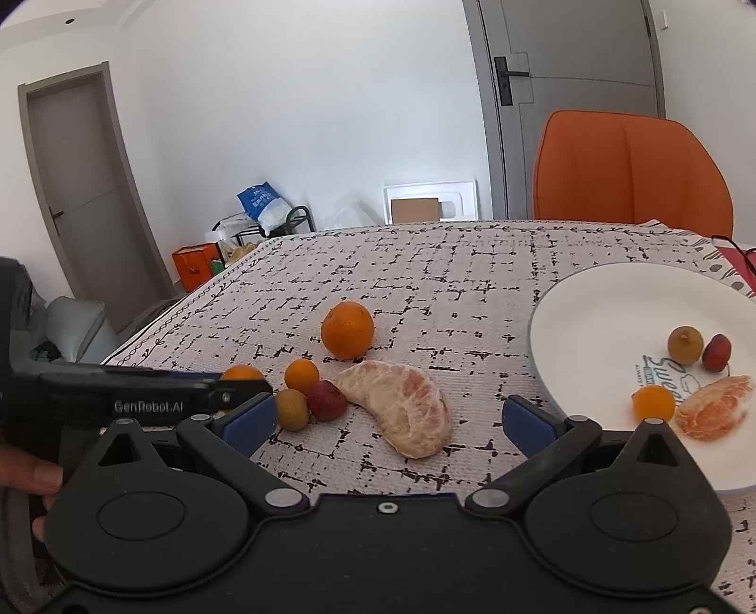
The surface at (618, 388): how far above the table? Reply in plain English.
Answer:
The surface at (618, 388) is 0.0 cm above the table.
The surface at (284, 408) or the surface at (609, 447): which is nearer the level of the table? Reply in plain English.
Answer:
The one that's lower is the surface at (284, 408).
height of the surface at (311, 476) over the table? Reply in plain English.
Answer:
Measured up from the table, the surface at (311, 476) is at 0.0 cm.
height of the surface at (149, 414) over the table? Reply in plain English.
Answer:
Measured up from the table, the surface at (149, 414) is at 7.5 cm.
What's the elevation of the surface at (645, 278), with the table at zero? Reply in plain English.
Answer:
Measured up from the table, the surface at (645, 278) is at 3.0 cm.
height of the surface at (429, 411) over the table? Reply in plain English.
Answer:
Relative to the table, the height of the surface at (429, 411) is 1.6 cm.
